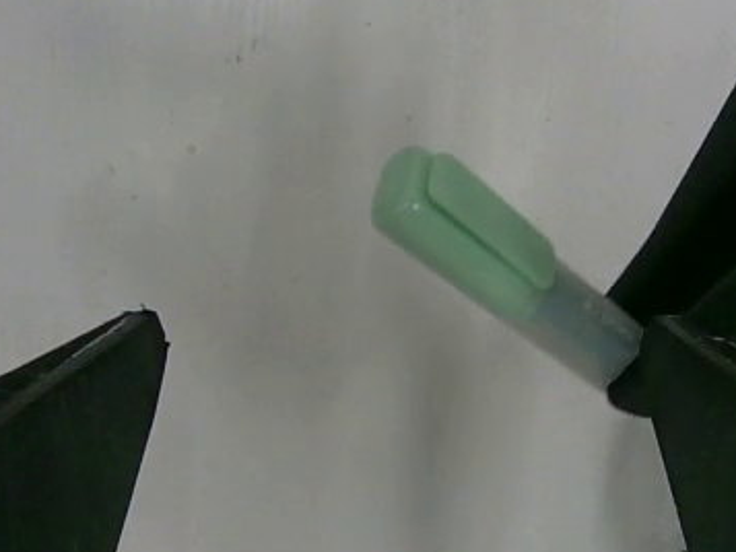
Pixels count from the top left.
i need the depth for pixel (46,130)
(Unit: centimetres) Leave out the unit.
24.6
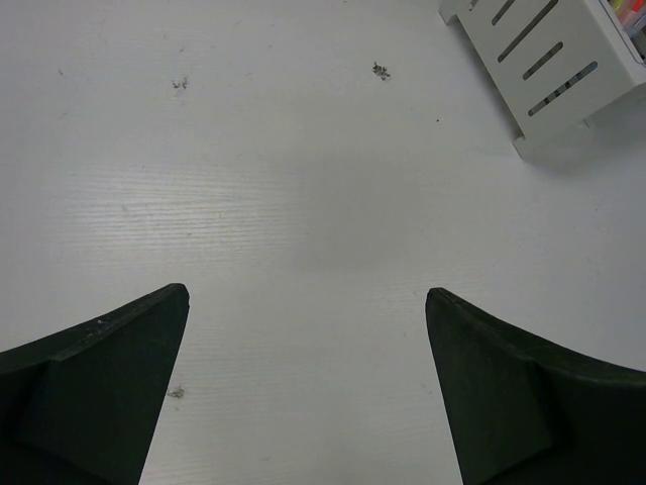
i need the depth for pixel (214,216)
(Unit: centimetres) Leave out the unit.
34.5
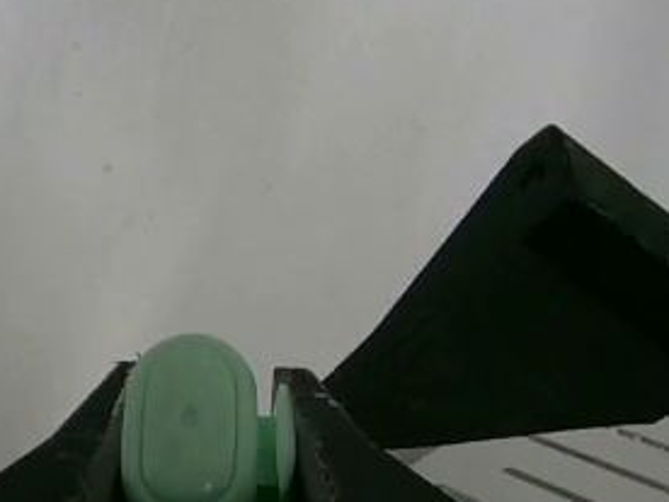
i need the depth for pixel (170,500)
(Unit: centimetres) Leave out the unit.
10.6
